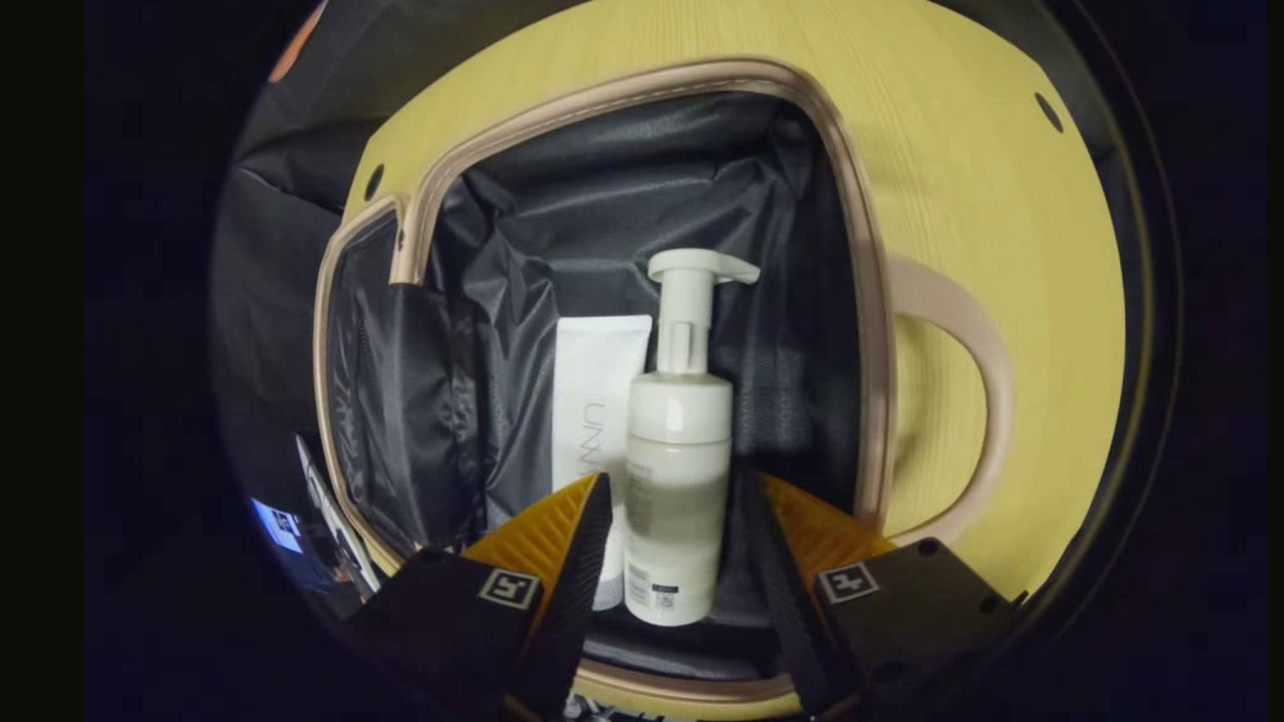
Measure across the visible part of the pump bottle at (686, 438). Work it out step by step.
Physical size ≈ 3.7 cm
Opposite edges: (626, 430), (731, 444)
Size in pixels = √((731 - 626)² + (444 - 430)²) = 106 px
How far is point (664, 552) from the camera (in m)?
0.130
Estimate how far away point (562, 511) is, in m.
0.109
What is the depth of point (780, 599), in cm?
7.8
